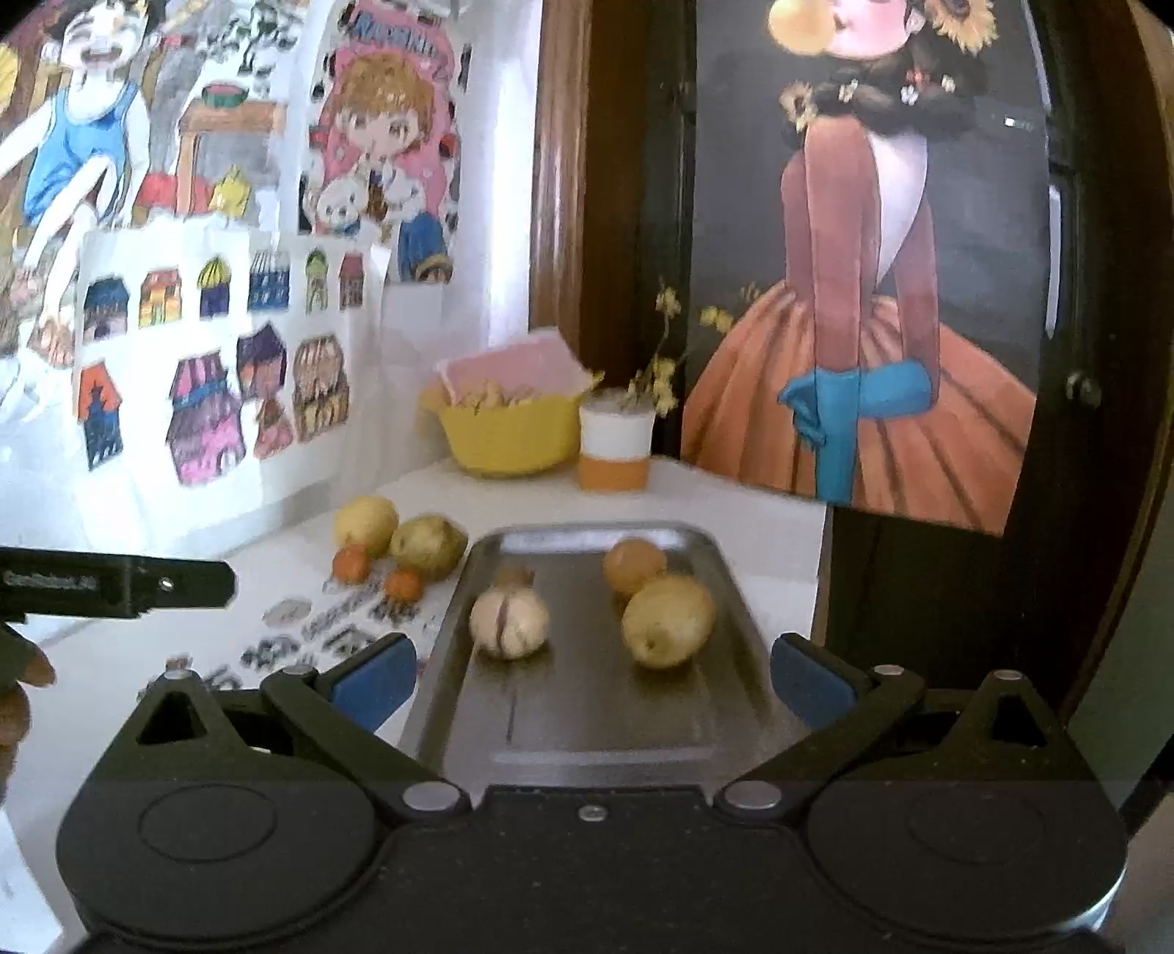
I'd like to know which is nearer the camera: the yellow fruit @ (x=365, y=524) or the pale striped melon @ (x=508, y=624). pale striped melon
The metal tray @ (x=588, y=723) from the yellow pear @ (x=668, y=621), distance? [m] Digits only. 0.074
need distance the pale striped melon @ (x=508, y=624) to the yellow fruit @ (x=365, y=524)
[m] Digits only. 0.181
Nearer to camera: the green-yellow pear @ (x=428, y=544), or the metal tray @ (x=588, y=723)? metal tray
